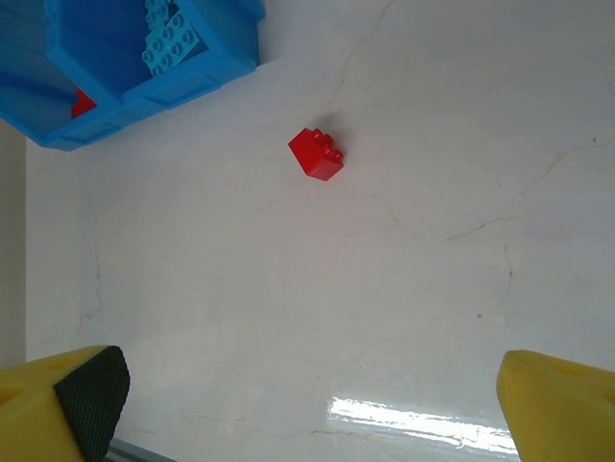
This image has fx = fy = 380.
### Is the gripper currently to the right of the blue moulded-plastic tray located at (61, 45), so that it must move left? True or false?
true

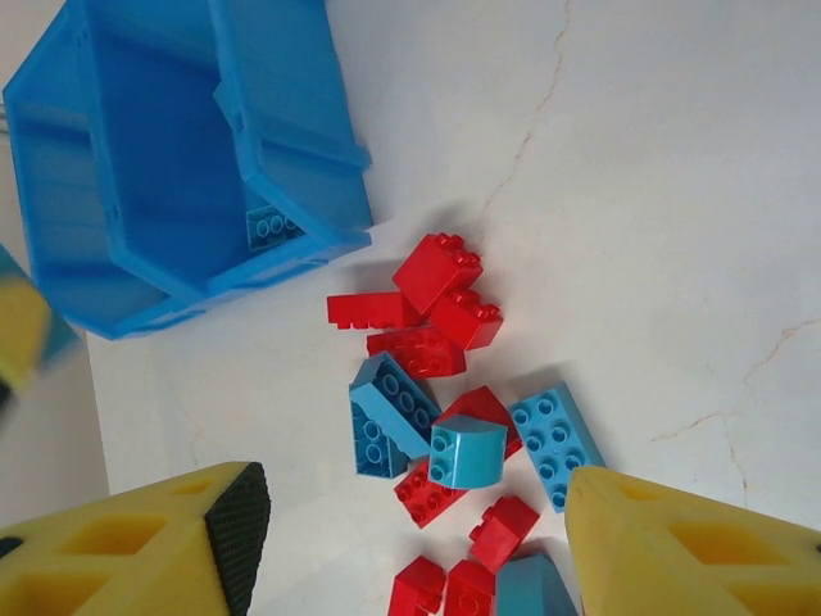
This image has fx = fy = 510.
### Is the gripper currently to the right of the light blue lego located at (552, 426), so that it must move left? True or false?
false

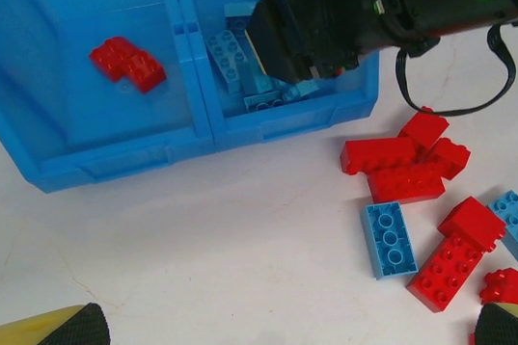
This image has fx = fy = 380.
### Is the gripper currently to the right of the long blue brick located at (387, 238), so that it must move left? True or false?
false

